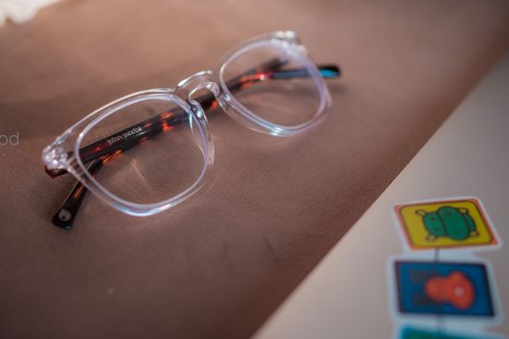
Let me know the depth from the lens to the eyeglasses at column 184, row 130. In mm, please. 383 mm
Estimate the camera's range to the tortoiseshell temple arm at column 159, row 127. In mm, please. 376 mm
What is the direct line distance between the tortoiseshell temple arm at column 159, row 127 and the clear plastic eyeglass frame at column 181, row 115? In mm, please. 12 mm
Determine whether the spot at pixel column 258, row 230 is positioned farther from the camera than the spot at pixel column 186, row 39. No
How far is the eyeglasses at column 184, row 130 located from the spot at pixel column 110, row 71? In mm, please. 57 mm
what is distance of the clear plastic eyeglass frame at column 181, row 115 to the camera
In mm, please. 381 mm
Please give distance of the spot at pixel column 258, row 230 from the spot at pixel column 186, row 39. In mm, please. 131 mm
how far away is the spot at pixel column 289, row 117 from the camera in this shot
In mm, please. 395 mm
